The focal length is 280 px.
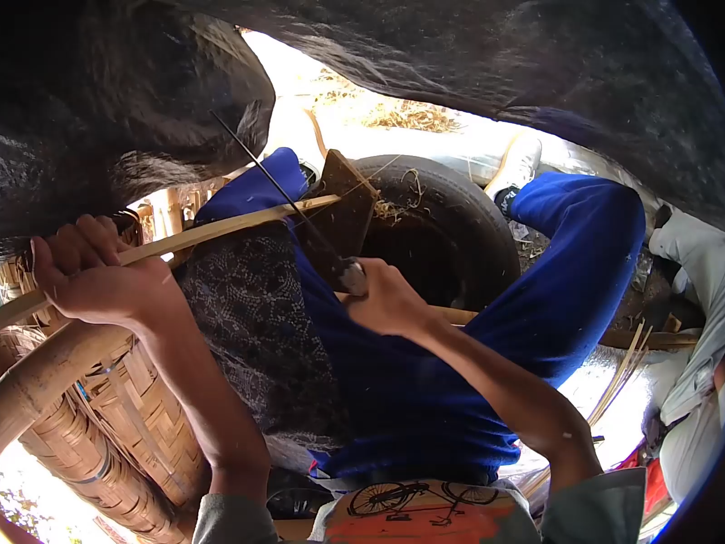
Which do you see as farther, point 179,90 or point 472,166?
point 472,166

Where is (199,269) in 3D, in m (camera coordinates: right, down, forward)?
(-0.211, -0.002, 0.319)

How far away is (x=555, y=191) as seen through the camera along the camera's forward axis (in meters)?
0.425

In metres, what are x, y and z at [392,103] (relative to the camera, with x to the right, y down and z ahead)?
(0.103, -0.500, 0.723)

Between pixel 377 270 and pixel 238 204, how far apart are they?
0.258 meters

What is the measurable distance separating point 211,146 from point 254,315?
0.355 metres

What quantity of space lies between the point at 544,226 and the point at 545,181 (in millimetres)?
153

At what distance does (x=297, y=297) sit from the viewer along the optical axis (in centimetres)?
32.5

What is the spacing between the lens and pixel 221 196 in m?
0.414

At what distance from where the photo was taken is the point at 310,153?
0.885 metres

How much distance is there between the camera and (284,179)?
54.7cm

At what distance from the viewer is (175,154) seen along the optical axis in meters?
0.374

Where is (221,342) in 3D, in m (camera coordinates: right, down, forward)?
(-0.178, 0.092, 0.314)

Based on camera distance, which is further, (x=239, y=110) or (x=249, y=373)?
(x=239, y=110)

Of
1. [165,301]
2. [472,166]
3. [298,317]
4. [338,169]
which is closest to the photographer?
[165,301]

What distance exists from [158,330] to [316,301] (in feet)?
0.796

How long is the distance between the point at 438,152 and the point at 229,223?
655 millimetres

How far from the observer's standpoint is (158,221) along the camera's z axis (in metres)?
0.995

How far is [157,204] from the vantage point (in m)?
0.956

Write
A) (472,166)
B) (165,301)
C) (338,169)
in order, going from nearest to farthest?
(165,301) → (338,169) → (472,166)

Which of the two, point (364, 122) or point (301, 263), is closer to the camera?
point (301, 263)

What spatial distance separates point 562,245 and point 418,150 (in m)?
0.528

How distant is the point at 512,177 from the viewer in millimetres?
626
